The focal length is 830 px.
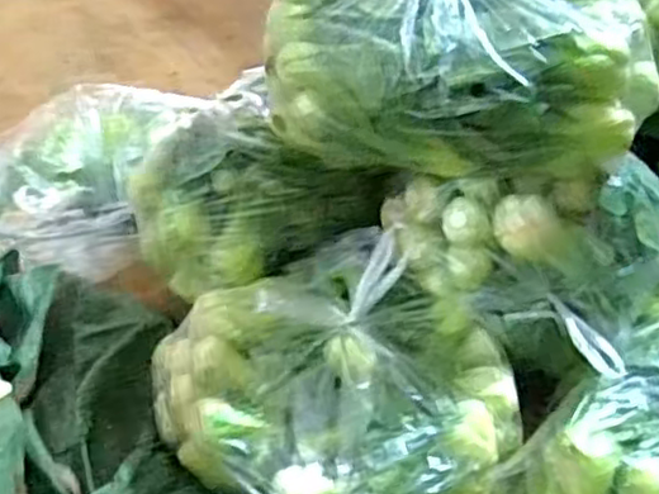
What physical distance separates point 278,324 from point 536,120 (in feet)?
1.145

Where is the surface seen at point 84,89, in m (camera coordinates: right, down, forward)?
(-0.359, -0.233, 1.247)

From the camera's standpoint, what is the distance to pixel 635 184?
916 mm

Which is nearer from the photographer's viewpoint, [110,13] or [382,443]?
[382,443]

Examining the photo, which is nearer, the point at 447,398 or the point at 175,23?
the point at 447,398

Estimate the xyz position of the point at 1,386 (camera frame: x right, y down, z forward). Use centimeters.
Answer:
(-35.4, 15.1, 93.9)

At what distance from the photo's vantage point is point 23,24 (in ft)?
5.598

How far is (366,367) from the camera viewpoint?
86.4 cm

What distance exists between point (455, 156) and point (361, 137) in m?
0.096

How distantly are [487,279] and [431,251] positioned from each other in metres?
0.070

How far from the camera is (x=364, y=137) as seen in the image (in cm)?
82.0

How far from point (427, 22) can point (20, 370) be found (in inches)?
22.98

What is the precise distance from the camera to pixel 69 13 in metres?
1.738

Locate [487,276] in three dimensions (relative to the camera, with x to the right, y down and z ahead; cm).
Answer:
(17.6, 3.3, 91.8)

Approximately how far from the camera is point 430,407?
855 mm

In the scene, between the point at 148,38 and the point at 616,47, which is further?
the point at 148,38

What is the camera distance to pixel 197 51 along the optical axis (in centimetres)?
163.2

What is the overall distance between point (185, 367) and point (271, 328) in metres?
0.098

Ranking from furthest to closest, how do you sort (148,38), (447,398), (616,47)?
(148,38)
(447,398)
(616,47)

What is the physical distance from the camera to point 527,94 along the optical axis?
2.566 feet

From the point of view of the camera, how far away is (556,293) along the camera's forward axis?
909 millimetres

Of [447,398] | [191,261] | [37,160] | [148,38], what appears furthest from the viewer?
[148,38]

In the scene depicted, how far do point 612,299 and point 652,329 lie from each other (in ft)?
0.252
